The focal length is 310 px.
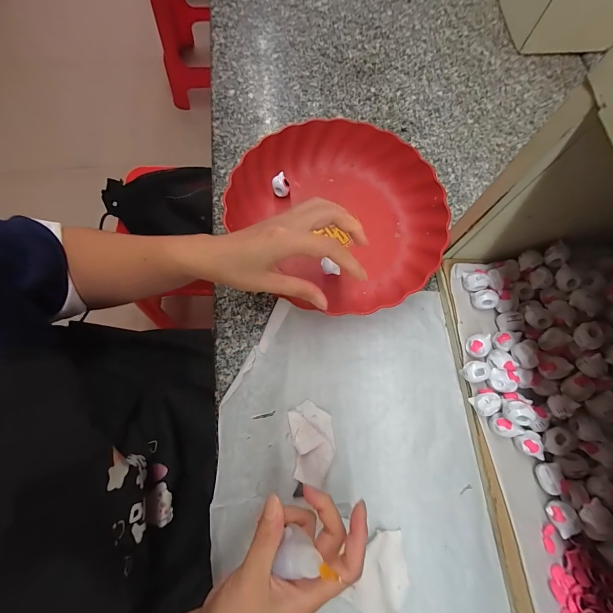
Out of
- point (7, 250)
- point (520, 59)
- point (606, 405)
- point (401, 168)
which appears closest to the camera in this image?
point (7, 250)

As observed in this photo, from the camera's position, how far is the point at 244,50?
48.9cm

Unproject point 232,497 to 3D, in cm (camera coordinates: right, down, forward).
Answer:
(-6.9, 18.0, 29.1)

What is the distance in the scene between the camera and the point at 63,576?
18.8 cm

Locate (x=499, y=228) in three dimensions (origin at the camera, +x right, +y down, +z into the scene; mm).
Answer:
(184, -74, 294)

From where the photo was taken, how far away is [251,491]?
0.293 metres

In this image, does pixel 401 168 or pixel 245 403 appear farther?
pixel 401 168

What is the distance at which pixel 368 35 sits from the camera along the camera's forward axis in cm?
51.1

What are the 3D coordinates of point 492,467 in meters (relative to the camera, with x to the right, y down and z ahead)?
(0.176, 0.153, 0.293)

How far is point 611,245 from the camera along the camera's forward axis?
342mm

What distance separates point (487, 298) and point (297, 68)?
44.1cm

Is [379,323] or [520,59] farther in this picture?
[520,59]

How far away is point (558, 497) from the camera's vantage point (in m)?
0.283

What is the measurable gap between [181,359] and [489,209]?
1.313 ft

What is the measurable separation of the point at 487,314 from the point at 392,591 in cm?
28.1

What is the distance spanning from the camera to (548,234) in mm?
311

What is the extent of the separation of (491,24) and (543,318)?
552 mm

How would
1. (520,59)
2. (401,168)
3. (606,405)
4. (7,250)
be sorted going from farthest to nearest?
(520,59) > (401,168) > (606,405) > (7,250)

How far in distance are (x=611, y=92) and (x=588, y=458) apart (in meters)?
0.309

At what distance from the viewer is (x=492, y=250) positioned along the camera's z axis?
0.337m

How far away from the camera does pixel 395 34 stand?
516mm

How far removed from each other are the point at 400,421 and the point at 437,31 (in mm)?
631

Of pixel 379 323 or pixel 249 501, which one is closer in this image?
pixel 249 501
